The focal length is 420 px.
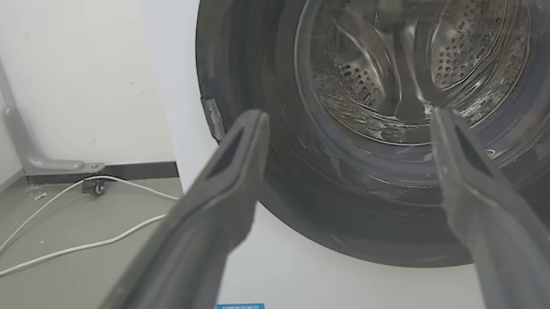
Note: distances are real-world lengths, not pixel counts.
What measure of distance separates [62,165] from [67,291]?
43.8 cm

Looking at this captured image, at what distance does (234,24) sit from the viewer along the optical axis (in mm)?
413

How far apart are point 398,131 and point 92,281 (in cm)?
73.5

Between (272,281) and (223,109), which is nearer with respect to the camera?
(223,109)

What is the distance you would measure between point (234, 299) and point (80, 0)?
2.675ft

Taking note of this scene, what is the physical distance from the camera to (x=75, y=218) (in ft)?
3.854

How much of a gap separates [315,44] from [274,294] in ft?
1.152

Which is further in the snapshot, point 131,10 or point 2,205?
point 2,205

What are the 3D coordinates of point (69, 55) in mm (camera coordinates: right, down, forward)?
(-510, -251, 1133)

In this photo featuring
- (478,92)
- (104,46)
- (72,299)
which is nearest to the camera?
(478,92)

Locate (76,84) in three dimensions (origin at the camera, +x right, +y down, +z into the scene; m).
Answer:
(-0.504, -0.185, 1.171)

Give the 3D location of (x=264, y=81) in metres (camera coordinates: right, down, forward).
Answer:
(-0.012, -0.076, 0.448)

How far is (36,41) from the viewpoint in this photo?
44.30 inches

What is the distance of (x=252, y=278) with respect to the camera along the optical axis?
0.608 metres

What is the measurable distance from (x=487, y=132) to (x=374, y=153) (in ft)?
0.479

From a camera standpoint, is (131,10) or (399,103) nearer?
(399,103)

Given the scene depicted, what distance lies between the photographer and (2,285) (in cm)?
100.1

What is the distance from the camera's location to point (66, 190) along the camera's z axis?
1296 millimetres

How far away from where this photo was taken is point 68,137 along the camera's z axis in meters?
1.263

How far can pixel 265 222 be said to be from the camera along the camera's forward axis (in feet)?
1.825

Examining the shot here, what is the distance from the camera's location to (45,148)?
1.291 meters

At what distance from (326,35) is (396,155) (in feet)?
0.596

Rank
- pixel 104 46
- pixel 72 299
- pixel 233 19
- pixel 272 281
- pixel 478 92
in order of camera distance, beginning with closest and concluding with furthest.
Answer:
pixel 233 19
pixel 478 92
pixel 272 281
pixel 72 299
pixel 104 46
